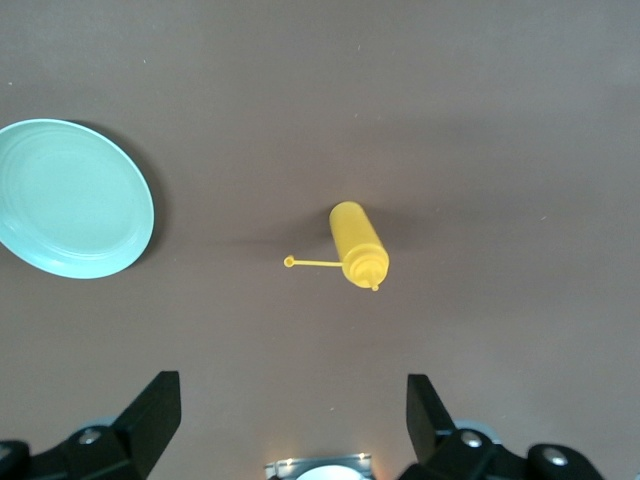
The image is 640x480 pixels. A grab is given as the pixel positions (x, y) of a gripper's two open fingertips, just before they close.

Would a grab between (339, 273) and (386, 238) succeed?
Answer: Yes

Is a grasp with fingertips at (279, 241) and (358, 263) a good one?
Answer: No

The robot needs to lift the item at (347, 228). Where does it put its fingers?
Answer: [[329, 266], [393, 244]]

